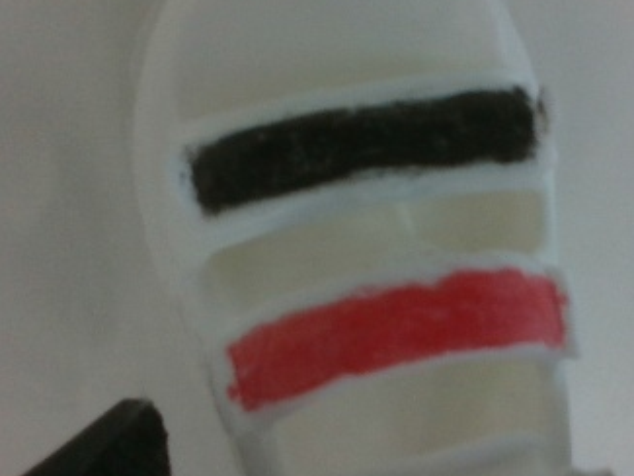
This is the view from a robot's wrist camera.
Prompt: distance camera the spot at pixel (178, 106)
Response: 11.5 centimeters

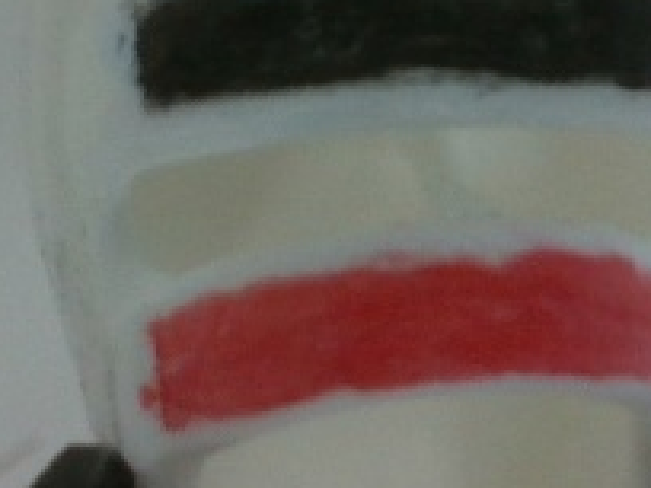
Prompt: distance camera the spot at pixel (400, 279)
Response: 10.2 centimeters

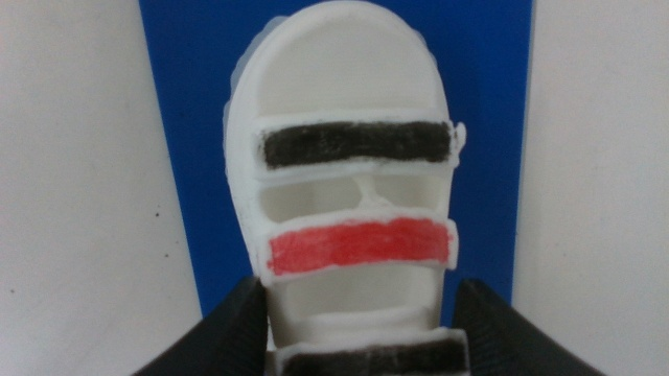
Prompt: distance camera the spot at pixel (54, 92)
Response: 14.2 centimeters

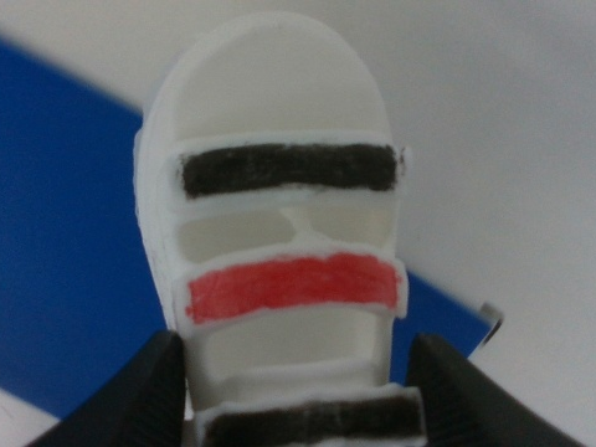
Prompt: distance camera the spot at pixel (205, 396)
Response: 10.2 centimeters

